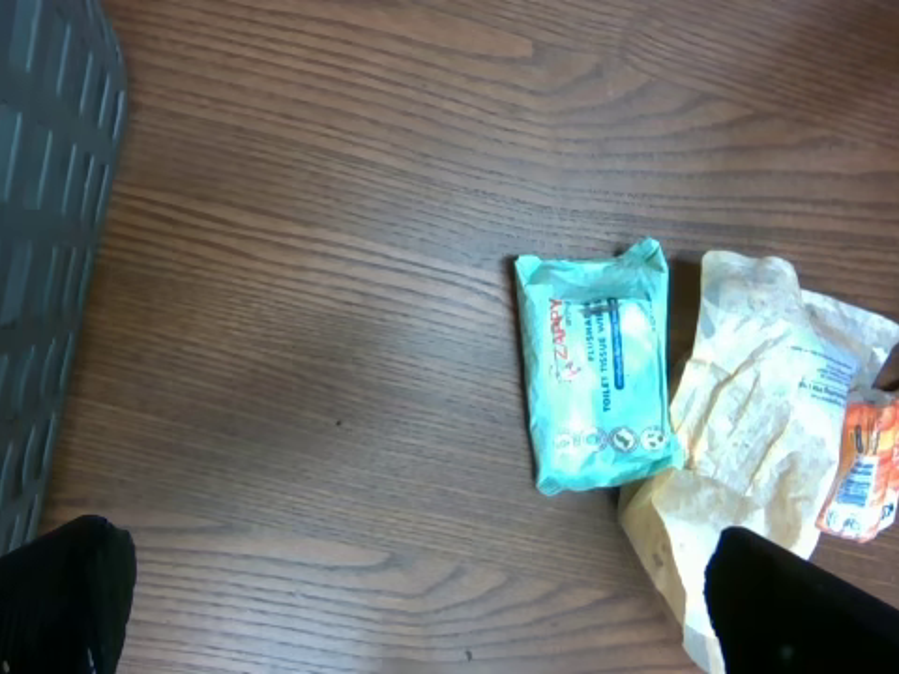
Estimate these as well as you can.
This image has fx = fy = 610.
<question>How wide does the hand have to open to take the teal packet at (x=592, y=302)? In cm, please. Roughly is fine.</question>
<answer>About 7 cm</answer>
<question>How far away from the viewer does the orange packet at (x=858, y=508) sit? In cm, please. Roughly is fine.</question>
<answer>About 31 cm</answer>
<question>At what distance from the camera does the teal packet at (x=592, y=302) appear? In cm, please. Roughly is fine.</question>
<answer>About 31 cm</answer>
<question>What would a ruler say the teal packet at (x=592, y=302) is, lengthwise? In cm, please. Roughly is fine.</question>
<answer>About 12 cm</answer>
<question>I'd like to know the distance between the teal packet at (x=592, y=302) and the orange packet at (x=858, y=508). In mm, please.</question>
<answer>About 176 mm</answer>
